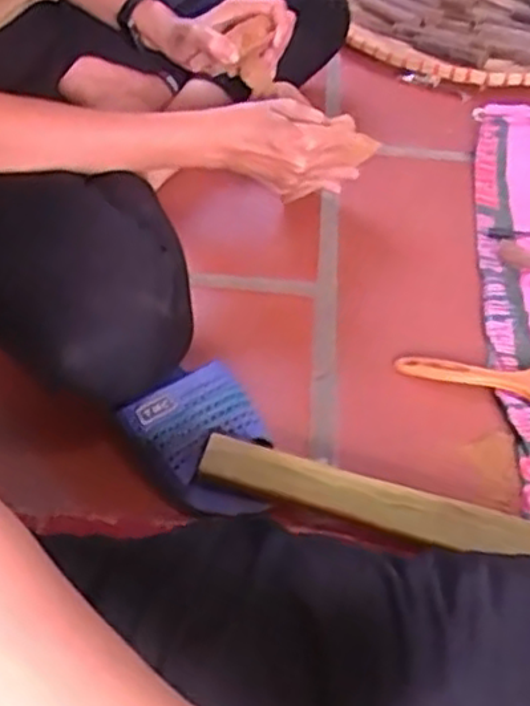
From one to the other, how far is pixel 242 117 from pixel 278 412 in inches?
9.74

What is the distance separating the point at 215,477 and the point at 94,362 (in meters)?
0.12

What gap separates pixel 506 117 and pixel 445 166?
133 millimetres

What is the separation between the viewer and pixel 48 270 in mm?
575

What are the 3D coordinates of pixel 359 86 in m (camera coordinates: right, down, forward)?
(0.126, -0.355, 1.086)

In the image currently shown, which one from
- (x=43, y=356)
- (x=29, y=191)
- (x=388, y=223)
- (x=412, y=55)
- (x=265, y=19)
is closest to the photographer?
(x=43, y=356)

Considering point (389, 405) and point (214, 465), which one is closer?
point (214, 465)

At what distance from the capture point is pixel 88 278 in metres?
0.54

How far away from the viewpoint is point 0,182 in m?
0.64

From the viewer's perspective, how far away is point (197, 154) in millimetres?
687

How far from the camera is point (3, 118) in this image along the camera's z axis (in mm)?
641

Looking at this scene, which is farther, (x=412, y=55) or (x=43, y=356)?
(x=412, y=55)

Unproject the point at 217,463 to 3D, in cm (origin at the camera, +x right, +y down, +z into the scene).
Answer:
(-3.4, 7.8, 59.2)

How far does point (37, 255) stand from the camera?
590 millimetres

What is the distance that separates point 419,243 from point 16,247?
1.280 ft

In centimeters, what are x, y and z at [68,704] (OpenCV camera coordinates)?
(-6.8, 12.1, 29.3)

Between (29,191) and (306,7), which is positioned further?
(306,7)

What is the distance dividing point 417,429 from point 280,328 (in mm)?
163

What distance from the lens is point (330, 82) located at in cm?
105.6

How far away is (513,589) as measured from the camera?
0.48 m

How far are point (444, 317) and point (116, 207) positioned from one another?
0.32 metres

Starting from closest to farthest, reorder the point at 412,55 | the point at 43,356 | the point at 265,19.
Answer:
the point at 43,356 < the point at 265,19 < the point at 412,55

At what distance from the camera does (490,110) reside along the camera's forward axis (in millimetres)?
990
